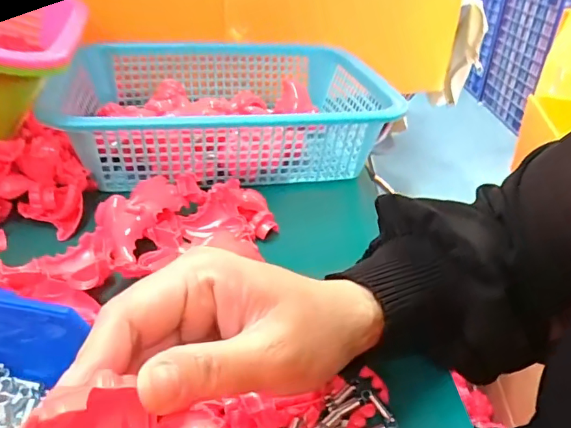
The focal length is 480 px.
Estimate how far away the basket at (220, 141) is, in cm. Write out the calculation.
Edges: (35, 113), (406, 113)
Actual size ~ 42.7 cm
Apparent size = 406 - 35 = 371 px
Distance = focal length * actual size / apparent size = 480 * 42.7 / 371 = 55.2 cm
